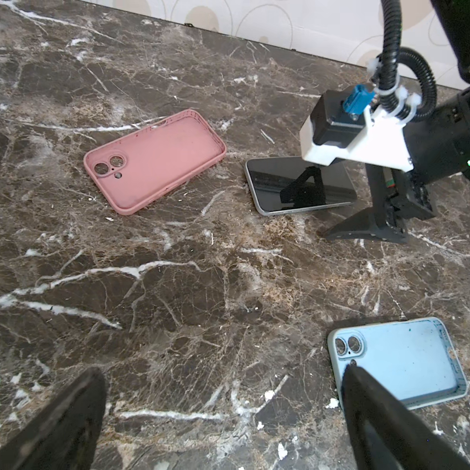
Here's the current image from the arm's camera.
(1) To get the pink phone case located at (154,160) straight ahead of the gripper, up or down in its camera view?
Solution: up
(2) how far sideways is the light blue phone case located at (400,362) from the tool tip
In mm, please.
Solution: 186 right
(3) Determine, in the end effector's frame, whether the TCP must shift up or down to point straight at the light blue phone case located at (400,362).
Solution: down
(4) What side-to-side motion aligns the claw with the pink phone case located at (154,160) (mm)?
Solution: 74 left
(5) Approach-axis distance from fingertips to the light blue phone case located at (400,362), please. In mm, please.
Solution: 125
